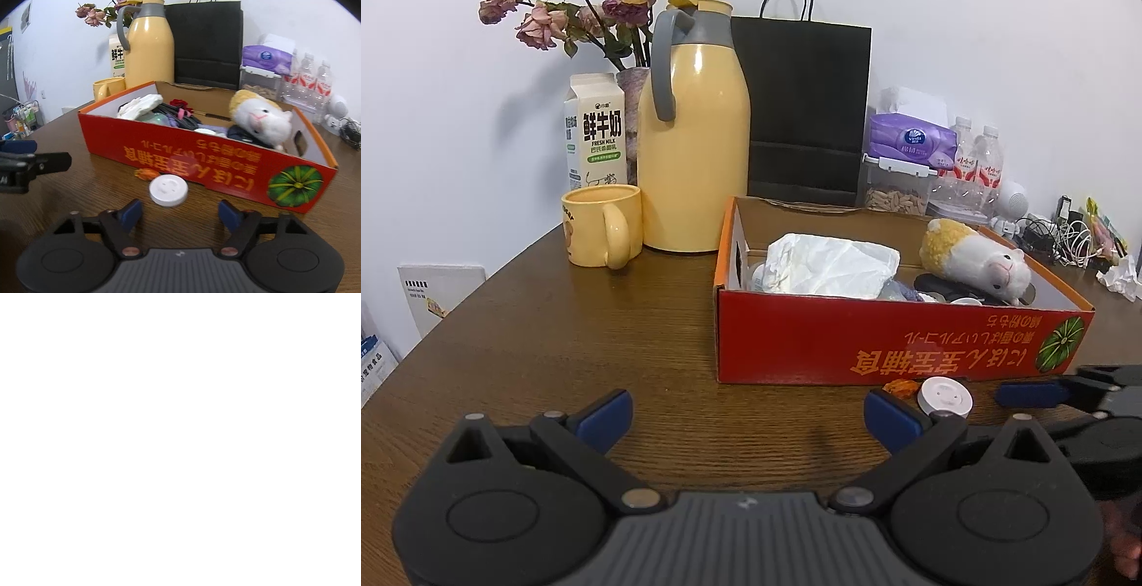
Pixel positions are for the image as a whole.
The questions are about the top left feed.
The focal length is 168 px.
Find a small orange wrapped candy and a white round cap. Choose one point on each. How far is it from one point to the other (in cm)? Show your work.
Small orange wrapped candy: pixel (147, 174), depth ≈ 19.2 cm
White round cap: pixel (168, 190), depth ≈ 17.2 cm
Gap across the image ≈ 3.1 cm
Depth gap = 19.2 - 17.2 = 2.0 cm
Straight-line distance = √(gap across the image² + depth gap²) = √(3.1² + 2.0²) = 3.7 cm
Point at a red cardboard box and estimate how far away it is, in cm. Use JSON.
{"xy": [203, 155], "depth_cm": 15.8}
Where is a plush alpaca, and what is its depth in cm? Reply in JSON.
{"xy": [261, 114], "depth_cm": 16.5}
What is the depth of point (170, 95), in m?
0.37
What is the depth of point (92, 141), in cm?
21.8
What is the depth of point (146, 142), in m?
0.18
